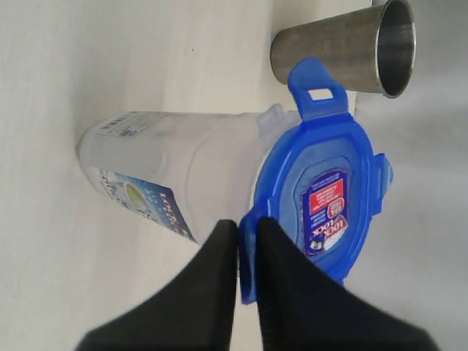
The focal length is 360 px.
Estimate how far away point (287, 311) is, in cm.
6.5
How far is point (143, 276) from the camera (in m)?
0.319
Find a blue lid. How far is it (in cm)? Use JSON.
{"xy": [322, 183], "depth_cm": 16.0}
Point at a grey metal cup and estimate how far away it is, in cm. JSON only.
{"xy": [366, 47], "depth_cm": 31.6}
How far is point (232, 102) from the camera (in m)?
0.374
